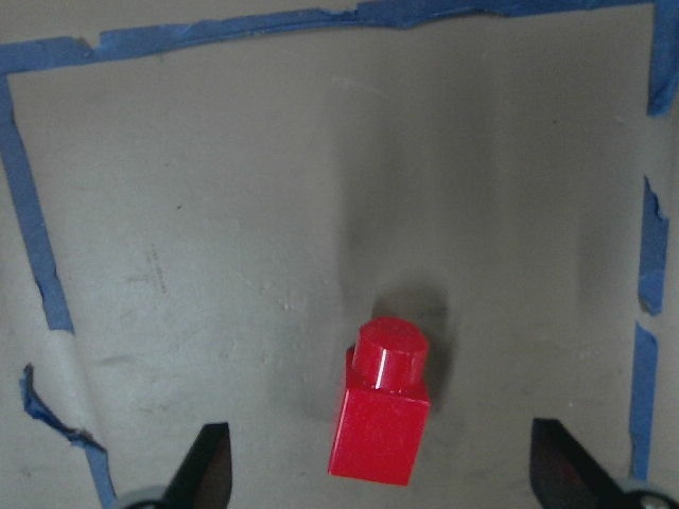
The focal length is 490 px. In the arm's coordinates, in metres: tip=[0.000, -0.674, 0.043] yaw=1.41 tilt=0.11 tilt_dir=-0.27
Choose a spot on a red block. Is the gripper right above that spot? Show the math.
Red block: pixel (385, 403)
Where the gripper would land: (375, 405)
Error right in the picture ~ 0.004 m
Error up in the picture ~ 0.001 m
Picture right, in the arm's axes = (cos(yaw), sin(yaw)) = (cos(1.41), sin(1.41)) = (0.160, 0.987)
Picture up, in the arm's axes = (-sin(yaw), cos(yaw)) = (-0.987, 0.160)
Move = error right * picture right + error up * picture up = 0.004 * (0.160, 0.987) + 0.001 * (-0.987, 0.160) = (0.000, 0.004) m
Target = tip + move = (0.000, -0.674) + (0.000, 0.004) = (0.000, -0.670) m
Length of the move = sqrt(0.000**2 + 0.004**2) = 0.004 m
Lined up (within 0.02 m)? 0.004 < 0.02, so yes
